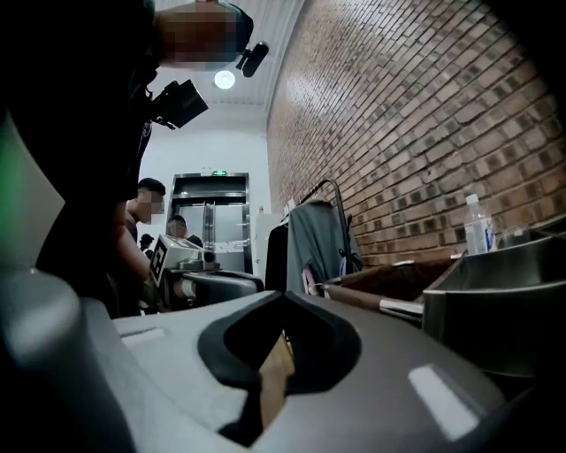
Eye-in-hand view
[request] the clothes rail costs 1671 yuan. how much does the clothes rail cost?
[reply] it costs 1671 yuan.
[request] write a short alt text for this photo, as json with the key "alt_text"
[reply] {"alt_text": "wide-angle view from a gripper in a room with a brick wall and several people on the left"}
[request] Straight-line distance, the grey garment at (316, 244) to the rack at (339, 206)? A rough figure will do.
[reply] About 21 cm.
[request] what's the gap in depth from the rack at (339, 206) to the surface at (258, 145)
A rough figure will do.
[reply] About 292 cm.
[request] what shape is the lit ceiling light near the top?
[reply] it looks round.
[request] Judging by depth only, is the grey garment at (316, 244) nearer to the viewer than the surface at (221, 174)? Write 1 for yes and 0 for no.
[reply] 1
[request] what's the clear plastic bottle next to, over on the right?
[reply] a shiny metal container
